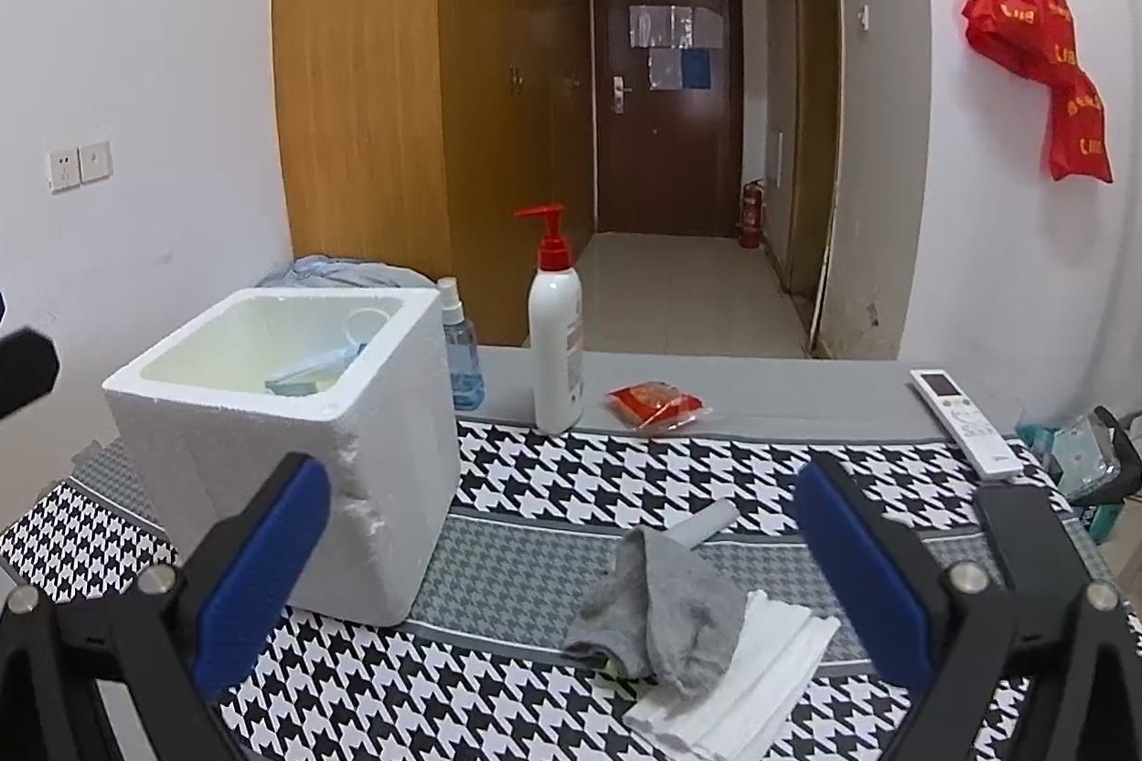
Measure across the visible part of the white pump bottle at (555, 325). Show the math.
True size ≈ 20.0 cm
Opposite edges: (545, 205), (564, 431)
Apparent size = √((564 − 545)² + (431 − 205)²) = 227 px
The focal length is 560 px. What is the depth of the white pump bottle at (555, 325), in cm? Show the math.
Distance from the camera = focal length × true size / apparent size = 560 × 20.0 / 227 = 49.3 cm
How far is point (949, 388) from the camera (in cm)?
48.2
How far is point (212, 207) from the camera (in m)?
1.332
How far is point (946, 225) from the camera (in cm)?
115.6
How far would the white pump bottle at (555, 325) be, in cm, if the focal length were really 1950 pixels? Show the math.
Distance from the camera = focal length × true size / apparent size = 1950 × 20.0 / 227 = 171.8 cm
